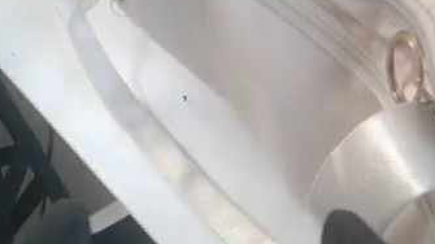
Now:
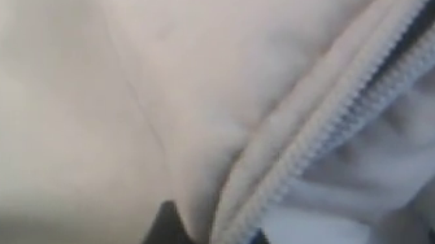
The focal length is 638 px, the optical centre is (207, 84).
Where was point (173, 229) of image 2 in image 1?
on the gripper
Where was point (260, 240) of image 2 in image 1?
on the gripper
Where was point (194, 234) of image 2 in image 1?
on the gripper
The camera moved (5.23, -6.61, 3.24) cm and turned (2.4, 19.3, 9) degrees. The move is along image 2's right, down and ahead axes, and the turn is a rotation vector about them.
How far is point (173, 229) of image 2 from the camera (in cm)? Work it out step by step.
Same point in image 1: it moves with the camera, so can't triangulate
Estimated depth ≈ 10.3 cm
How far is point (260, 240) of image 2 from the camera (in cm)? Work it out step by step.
Same point in image 1: it moves with the camera, so can't triangulate
Estimated depth ≈ 10.0 cm
